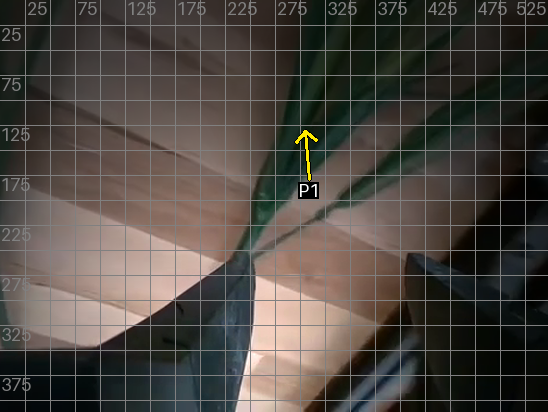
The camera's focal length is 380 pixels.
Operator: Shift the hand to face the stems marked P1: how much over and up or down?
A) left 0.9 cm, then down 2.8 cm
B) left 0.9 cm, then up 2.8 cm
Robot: B
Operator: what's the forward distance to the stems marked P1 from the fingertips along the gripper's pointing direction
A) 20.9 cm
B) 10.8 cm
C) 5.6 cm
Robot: C
